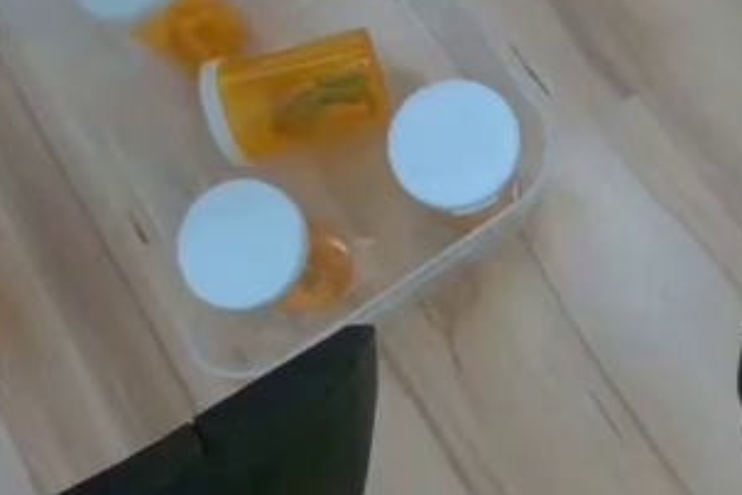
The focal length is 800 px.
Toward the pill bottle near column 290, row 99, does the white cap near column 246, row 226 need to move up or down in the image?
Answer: Up
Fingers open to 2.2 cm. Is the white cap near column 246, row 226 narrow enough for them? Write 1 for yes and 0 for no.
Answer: 0
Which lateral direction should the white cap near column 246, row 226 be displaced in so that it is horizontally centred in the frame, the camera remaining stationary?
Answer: Right
